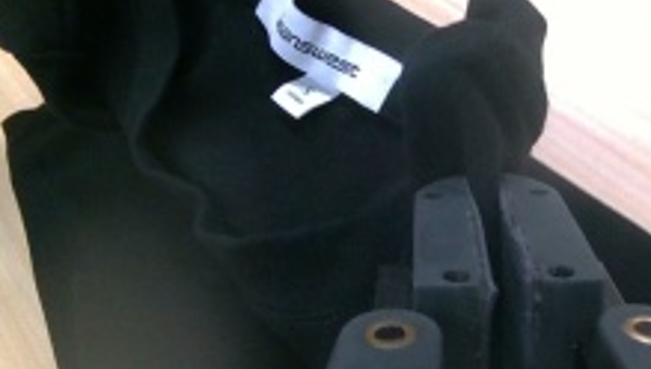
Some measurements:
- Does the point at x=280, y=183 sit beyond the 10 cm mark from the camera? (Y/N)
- Y
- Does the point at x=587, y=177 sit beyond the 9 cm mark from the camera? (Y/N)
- Y
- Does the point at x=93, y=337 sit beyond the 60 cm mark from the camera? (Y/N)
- N
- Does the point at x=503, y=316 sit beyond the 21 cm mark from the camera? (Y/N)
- N
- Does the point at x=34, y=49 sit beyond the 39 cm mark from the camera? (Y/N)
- N
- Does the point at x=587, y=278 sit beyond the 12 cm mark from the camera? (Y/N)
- N
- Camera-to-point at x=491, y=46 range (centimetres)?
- 12.6 cm
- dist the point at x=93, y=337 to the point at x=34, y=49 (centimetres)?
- 9.6 cm
